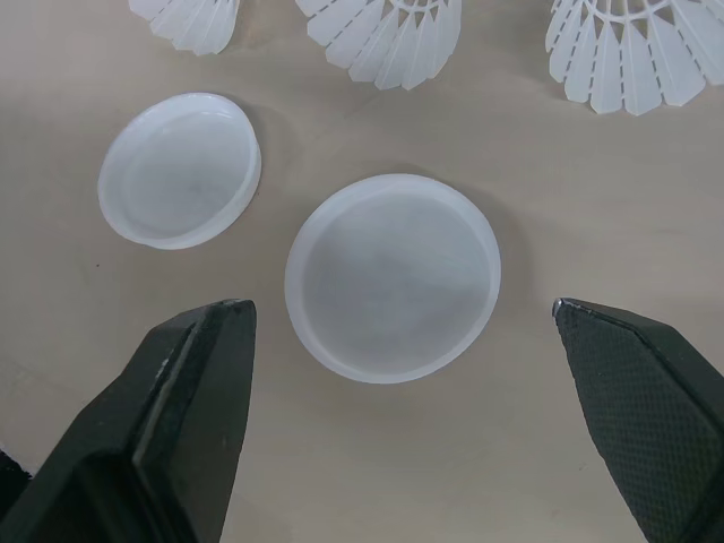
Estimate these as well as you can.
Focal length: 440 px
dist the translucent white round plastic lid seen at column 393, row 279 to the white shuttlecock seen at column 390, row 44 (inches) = 4
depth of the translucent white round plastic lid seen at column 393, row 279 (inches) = 5
